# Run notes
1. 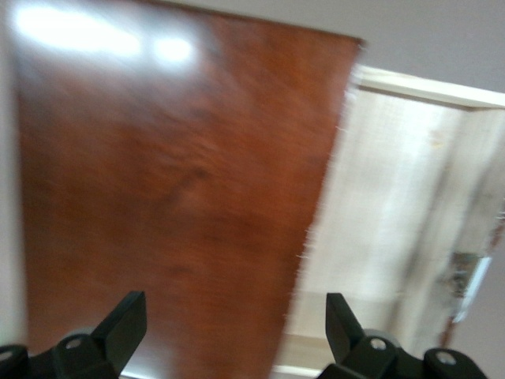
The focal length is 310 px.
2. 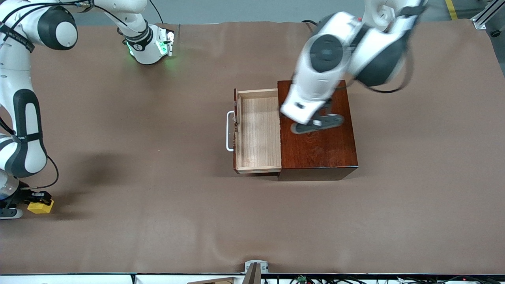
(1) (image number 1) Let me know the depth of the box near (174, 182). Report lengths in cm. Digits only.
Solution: 24.4
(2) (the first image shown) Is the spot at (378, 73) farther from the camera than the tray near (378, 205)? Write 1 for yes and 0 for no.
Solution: 0
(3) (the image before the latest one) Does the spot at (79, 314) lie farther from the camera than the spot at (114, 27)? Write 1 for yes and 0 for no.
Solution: 1
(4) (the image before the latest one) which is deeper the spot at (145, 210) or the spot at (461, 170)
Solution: spot at (461, 170)
